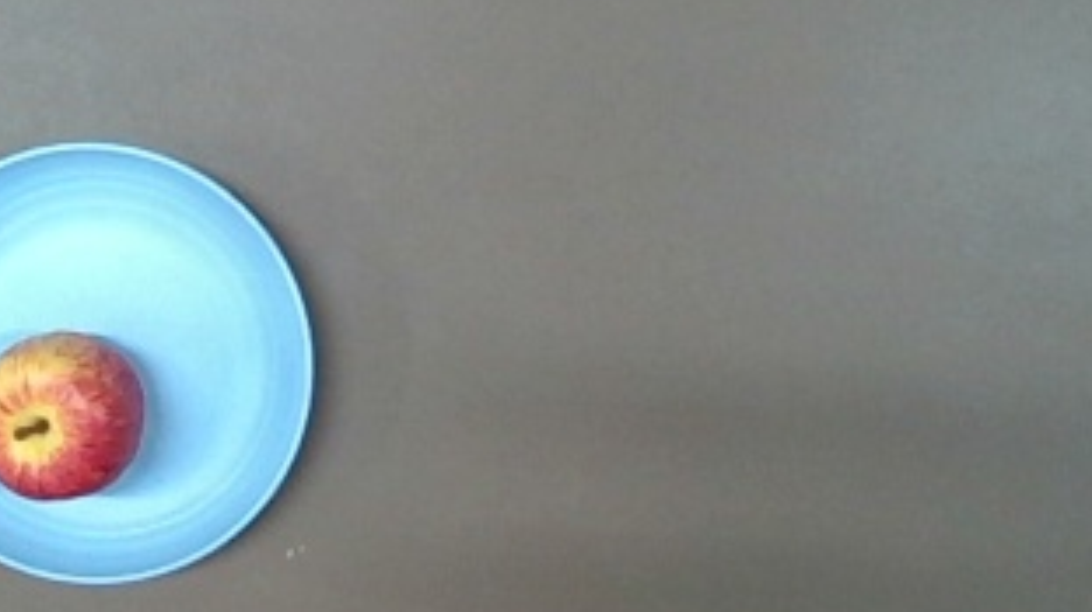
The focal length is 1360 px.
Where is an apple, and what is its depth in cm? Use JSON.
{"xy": [57, 407], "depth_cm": 57.4}
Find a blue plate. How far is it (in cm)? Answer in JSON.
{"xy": [106, 239], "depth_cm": 62.0}
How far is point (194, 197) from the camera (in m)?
0.607
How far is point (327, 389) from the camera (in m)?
0.633
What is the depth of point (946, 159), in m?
0.616
